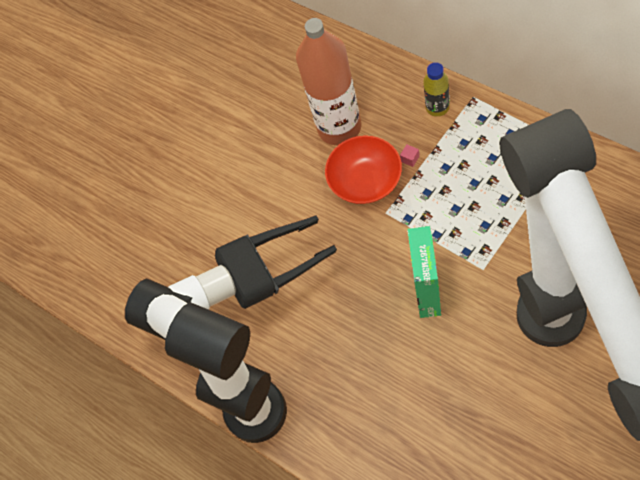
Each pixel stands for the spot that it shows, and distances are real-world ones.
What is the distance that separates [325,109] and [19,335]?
52.67 inches

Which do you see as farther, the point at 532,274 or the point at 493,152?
the point at 493,152

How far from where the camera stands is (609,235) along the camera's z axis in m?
1.154

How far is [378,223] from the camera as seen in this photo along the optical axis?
5.361 feet

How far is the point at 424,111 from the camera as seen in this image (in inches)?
67.71

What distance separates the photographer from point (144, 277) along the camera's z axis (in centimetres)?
166.2

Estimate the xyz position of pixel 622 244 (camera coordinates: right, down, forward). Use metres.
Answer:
(0.527, 0.008, 1.544)

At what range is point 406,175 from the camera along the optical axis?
65.63 inches

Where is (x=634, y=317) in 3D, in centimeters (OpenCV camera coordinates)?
(41.0, 10.1, 115.5)

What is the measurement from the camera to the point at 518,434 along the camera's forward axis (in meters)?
1.436

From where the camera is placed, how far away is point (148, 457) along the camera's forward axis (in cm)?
229.3

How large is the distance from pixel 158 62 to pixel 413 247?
0.772 meters

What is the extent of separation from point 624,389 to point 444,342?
1.298 ft

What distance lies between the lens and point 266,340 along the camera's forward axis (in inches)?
61.88

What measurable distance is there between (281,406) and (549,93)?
1007mm

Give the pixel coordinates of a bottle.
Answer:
[436,90]

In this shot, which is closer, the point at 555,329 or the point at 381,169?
the point at 555,329
